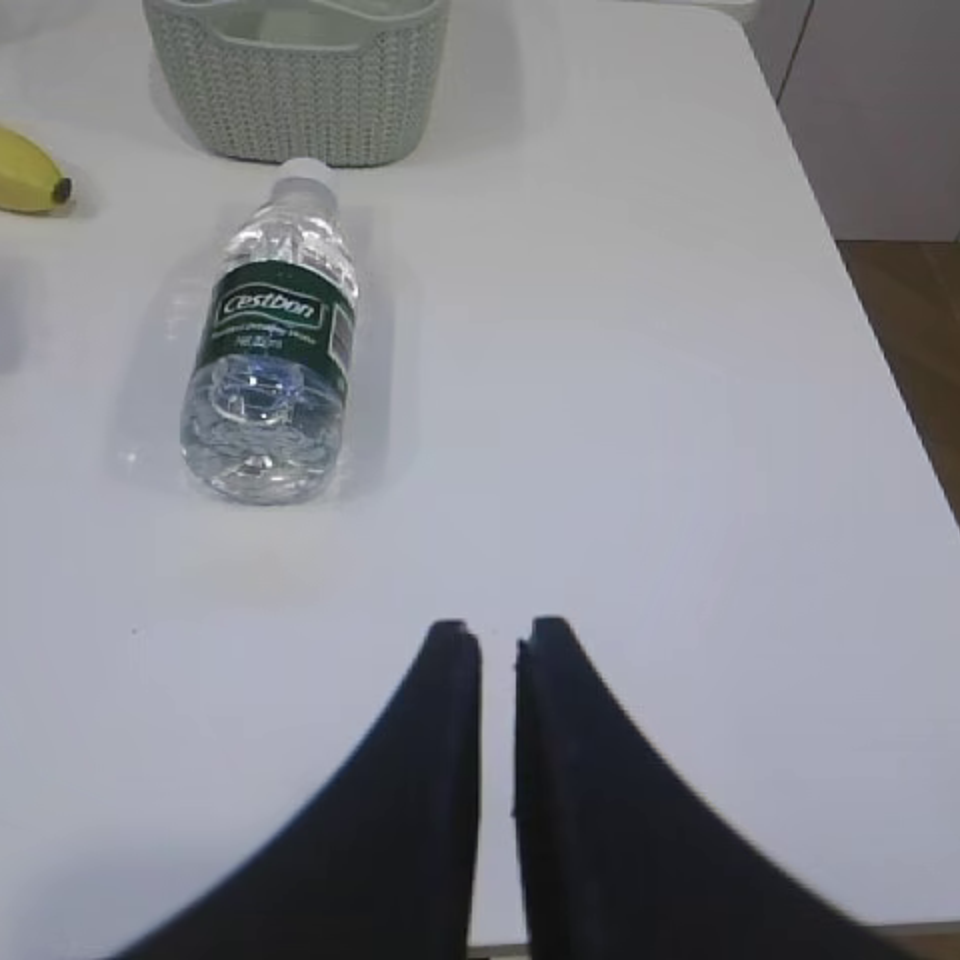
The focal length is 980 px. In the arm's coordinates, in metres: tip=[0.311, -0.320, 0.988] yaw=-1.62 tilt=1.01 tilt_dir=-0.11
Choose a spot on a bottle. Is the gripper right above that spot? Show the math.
Bottle: at (263, 421)
Spot straight below the gripper: (417, 918)
Offset right in the image ~ -0.063 m
Offset up in the image ~ 0.159 m
Image right, in the arm's axes = (cos(yaw), sin(yaw)) = (cos(-1.62), sin(-1.62)) = (-0.049, -0.999)
Image up, in the arm's axes = (-sin(yaw), cos(yaw)) = (0.999, -0.049)
Move = offset right * image right + offset up * image up = -0.063 * (-0.049, -0.999) + 0.159 * (0.999, -0.049) = (0.162, 0.055) m
Target = tip + move = (0.311, -0.320) + (0.162, 0.055) = (0.473, -0.265) m
Length of the move = sqrt(0.162**2 + 0.055**2) = 0.171 m
Lined up (within 0.02 m)? 0.171 >= 0.02, so no
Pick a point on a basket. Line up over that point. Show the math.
Basket: at (275, 81)
Spot straight below the gripper: (417, 918)
Offset right in the image ~ -0.082 m
Offset up in the image ~ 0.370 m
Image right, in the arm's axes = (cos(yaw), sin(yaw)) = (cos(-1.62), sin(-1.62)) = (-0.049, -0.999)
Image up, in the arm's axes = (-sin(yaw), cos(yaw)) = (0.999, -0.049)
Move = offset right * image right + offset up * image up = -0.082 * (-0.049, -0.999) + 0.370 * (0.999, -0.049) = (0.374, 0.064) m
Target = tip + move = (0.311, -0.320) + (0.374, 0.064) = (0.685, -0.256) m
Length of the move = sqrt(0.374**2 + 0.064**2) = 0.379 m
Lined up to begin with (within 0.02 m)? 0.379 >= 0.02, so no
